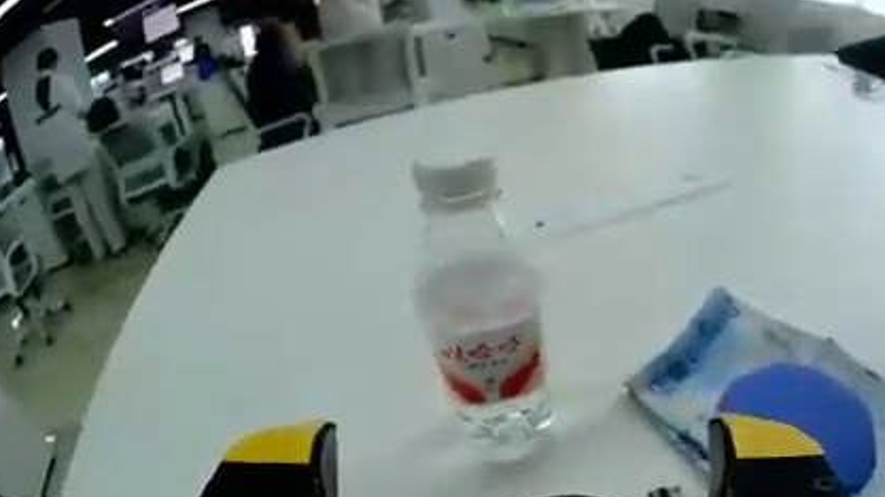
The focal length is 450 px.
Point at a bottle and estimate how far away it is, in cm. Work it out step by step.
Position in the image: (476, 285)
Endpoints: (419, 310), (538, 299)
Size in pixels = √((538 − 419)² + (310 − 299)²) = 120 px
Real size ≈ 4.9 cm
Depth = focal length × real size / size in pixels = 450 × 4.9 / 120 = 18.4 cm
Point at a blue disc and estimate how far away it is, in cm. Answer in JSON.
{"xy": [796, 396], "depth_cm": 22.3}
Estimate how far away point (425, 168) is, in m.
0.160
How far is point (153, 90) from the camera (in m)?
2.342
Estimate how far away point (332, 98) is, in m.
1.817
